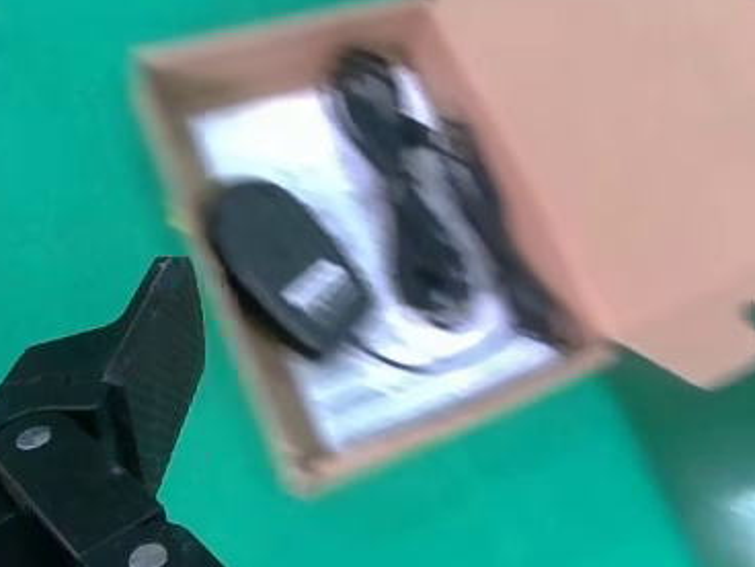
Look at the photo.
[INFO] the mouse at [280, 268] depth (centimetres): 47.1
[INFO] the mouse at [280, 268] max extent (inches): 4.2
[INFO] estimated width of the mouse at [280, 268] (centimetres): 6.0
